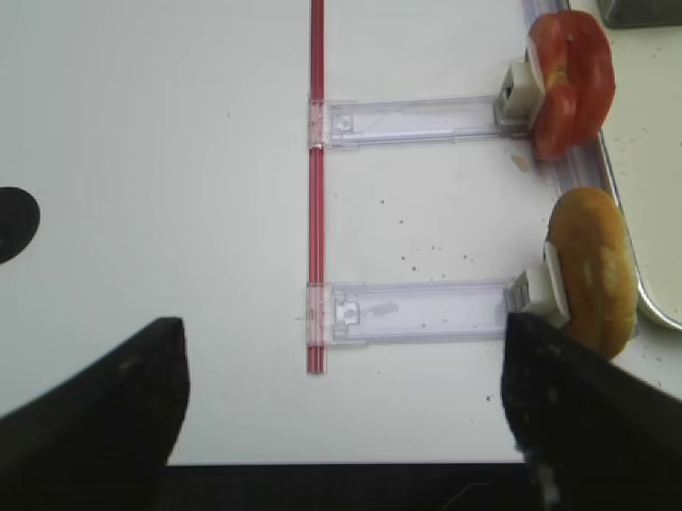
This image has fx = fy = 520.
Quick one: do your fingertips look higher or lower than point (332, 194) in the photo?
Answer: lower
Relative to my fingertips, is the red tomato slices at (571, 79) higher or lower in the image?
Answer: higher
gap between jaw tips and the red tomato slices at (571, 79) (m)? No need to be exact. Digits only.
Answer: 0.26
